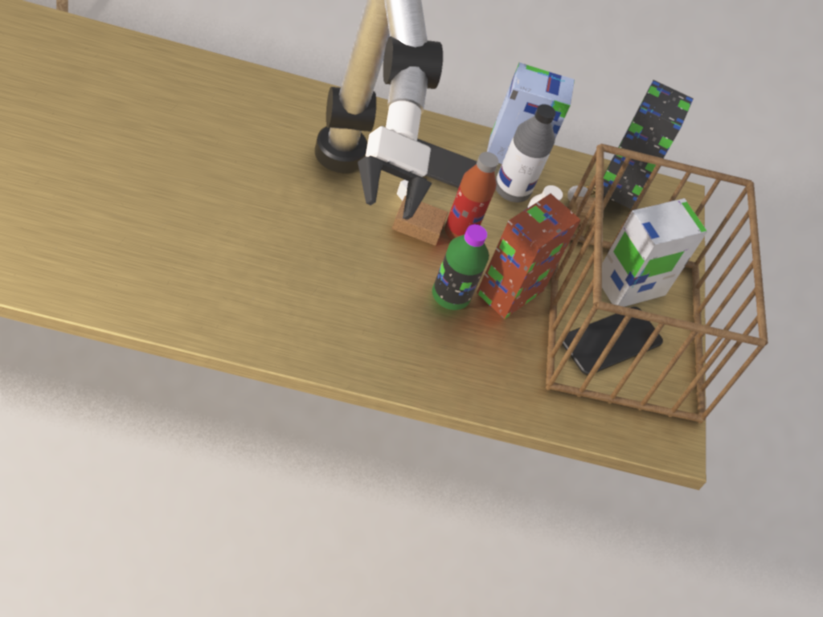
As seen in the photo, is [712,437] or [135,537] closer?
[135,537]

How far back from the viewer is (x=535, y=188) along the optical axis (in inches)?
78.60

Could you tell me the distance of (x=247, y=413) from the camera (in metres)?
2.568

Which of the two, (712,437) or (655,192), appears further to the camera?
(712,437)

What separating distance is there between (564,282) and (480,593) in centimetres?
90.0

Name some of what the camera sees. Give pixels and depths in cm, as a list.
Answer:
- box (647, 139): 190.0 cm
- phone (603, 336): 183.3 cm

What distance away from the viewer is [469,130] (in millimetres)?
2042

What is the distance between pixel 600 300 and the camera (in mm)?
1596

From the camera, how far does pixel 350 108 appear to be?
71.65 inches

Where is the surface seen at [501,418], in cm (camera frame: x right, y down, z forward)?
(12.9, 15.8, 171.3)

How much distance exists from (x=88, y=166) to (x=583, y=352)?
79.8 centimetres

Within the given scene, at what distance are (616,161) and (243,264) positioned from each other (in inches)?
24.98

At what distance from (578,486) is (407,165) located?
1.301m

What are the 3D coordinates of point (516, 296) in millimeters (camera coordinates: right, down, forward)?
(155, -17, 1777)

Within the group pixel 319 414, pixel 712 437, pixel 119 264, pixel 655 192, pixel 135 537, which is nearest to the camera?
pixel 119 264

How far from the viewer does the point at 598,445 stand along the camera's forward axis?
1724mm

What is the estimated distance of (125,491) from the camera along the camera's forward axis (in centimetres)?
240.3

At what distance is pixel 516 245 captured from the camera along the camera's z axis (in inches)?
67.50
